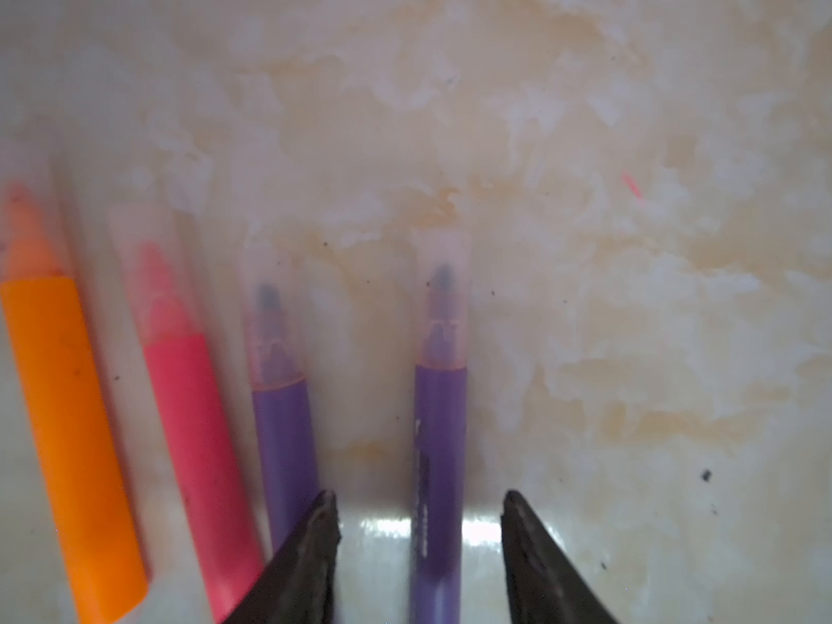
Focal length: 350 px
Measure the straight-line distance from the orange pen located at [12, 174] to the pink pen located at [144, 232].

4.0 cm

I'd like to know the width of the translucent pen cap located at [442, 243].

1.5 cm

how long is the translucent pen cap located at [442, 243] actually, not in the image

3.9 cm

